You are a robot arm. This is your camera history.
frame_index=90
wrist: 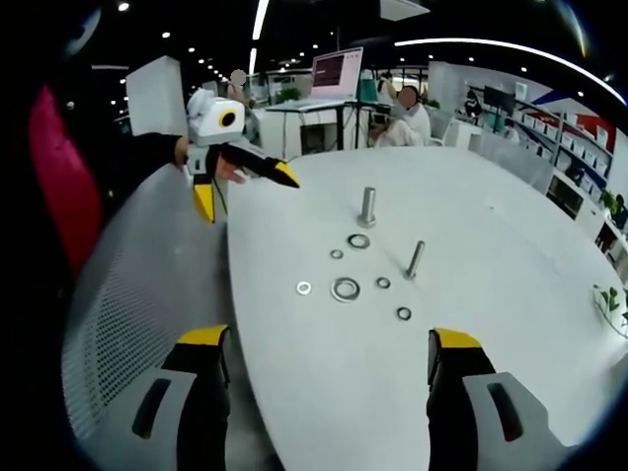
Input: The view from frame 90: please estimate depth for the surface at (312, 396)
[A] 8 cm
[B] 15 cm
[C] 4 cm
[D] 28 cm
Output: B
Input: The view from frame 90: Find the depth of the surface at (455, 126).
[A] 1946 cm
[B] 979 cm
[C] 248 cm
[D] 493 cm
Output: C
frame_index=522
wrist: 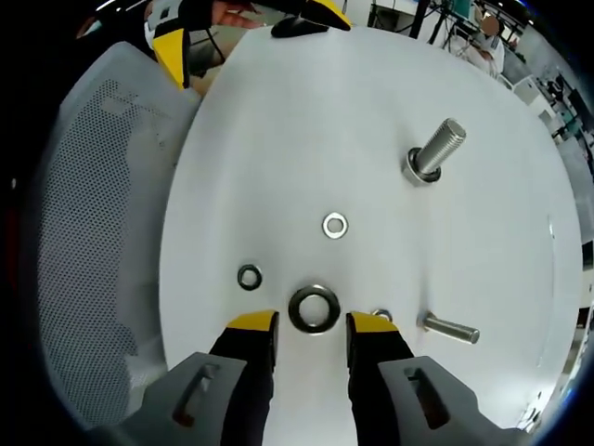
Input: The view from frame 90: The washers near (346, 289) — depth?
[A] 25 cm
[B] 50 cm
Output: A
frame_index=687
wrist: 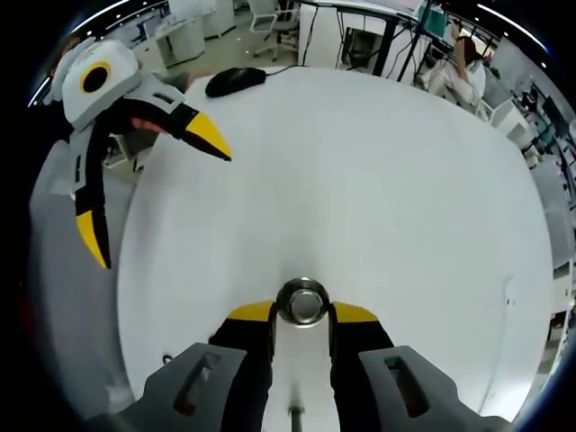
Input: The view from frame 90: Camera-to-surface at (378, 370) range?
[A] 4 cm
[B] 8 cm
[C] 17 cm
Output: C
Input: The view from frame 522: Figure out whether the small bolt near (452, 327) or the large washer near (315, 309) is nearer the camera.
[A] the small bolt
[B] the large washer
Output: A
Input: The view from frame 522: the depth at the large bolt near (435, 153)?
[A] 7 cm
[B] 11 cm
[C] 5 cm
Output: B
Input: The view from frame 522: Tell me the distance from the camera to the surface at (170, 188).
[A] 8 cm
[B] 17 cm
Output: B
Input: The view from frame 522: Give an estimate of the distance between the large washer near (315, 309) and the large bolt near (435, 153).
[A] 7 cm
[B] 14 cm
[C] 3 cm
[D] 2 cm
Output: B
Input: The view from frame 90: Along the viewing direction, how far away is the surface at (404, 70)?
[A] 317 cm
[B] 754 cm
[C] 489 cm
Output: A
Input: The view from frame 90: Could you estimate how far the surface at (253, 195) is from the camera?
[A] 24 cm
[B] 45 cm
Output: B
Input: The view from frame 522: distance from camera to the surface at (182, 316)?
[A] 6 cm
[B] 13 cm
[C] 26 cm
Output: B
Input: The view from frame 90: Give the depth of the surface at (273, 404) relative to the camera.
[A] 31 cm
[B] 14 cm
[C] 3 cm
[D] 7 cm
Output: B
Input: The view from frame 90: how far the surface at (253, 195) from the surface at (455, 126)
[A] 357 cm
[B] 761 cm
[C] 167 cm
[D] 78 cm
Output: A
